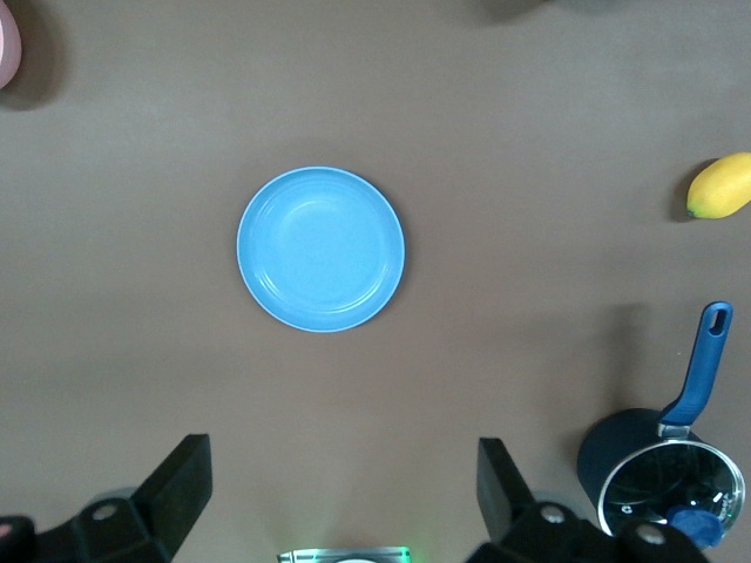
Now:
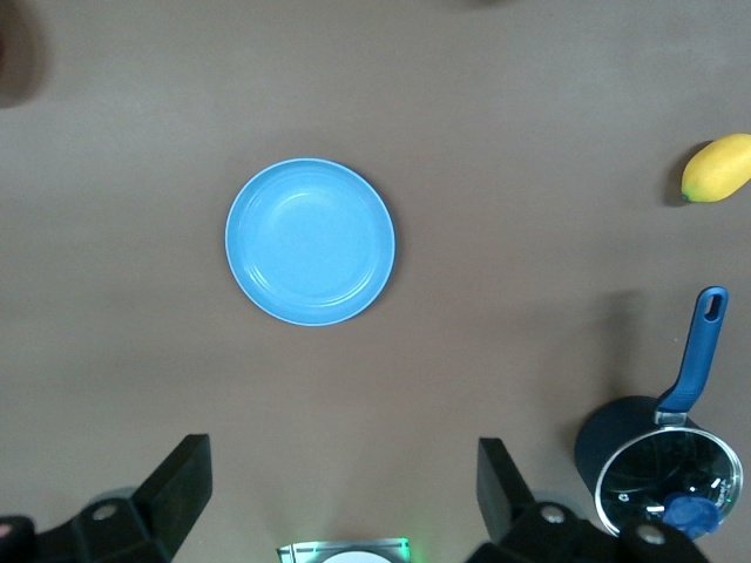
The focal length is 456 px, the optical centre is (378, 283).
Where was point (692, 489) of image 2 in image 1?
[694, 503]
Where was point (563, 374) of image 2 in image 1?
[568, 385]
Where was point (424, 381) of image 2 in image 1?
[429, 390]
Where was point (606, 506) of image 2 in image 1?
[608, 517]
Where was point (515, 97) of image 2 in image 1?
[526, 112]
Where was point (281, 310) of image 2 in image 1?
[289, 316]
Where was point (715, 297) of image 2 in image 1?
[719, 312]
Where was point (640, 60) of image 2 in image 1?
[648, 78]
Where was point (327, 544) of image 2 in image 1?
[328, 552]
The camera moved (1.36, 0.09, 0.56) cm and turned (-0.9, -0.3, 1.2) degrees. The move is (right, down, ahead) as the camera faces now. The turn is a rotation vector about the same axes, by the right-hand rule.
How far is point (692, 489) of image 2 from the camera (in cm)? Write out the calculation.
Same point in image 1: (694, 503)
Lens distortion: small
Without the rotation = (694, 503) rotated by (0.9, 0.3, -1.2) degrees = (700, 488)
Shift in x = 700 - 692 = 8 px, too small to triangulate
Estimated depth ≈ 55.7 cm
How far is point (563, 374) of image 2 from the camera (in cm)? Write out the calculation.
Same point in image 1: (568, 385)
Lens distortion: small
Without the rotation = (568, 385) rotated by (0.9, 0.3, -1.2) degrees = (572, 374)
Shift in x = 572 - 563 = 9 px, too small to triangulate
Estimated depth ≈ 59.7 cm
